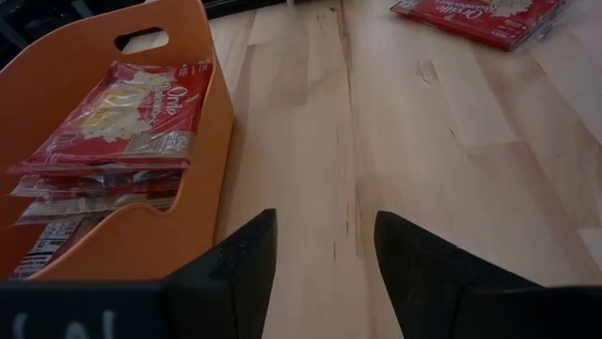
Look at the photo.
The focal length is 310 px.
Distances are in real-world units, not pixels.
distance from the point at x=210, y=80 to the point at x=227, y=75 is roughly 15.4 cm
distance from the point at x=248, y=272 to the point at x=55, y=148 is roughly 20.3 cm
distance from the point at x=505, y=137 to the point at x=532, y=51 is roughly 12.5 cm
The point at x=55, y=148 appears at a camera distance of 19.7 cm.
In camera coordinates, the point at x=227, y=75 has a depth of 40.8 cm.
